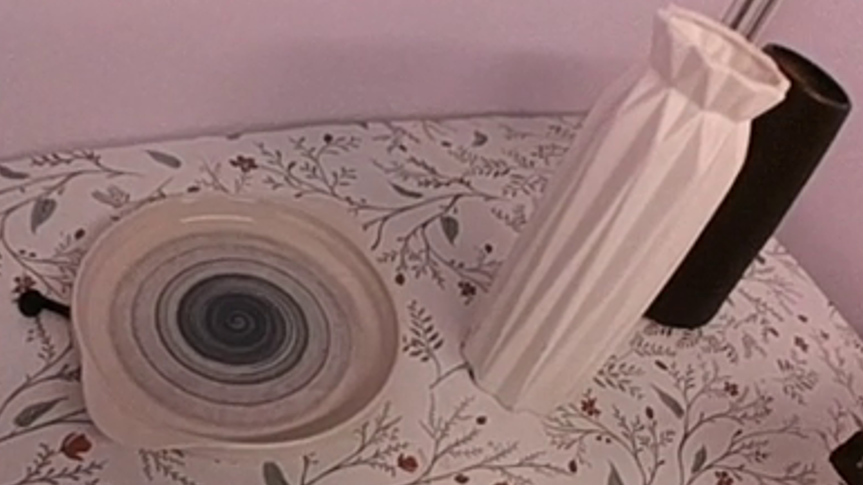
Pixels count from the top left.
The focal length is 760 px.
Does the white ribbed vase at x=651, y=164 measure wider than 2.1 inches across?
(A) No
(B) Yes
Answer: B
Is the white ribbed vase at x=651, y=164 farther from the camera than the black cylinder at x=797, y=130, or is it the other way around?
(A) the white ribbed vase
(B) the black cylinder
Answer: B
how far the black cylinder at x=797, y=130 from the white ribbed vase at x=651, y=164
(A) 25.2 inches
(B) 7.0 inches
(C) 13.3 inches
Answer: B
